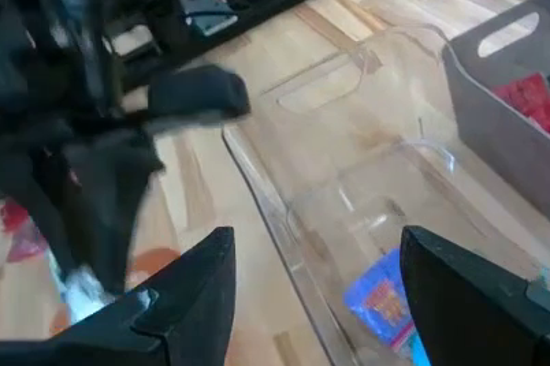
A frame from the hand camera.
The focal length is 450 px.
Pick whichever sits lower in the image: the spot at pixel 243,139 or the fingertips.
the fingertips

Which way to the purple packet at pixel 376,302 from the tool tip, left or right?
right

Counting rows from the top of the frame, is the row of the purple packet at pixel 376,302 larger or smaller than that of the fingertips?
larger

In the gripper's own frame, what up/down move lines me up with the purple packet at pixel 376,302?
down by 122 millimeters

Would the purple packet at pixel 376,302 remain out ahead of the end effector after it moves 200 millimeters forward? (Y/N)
N

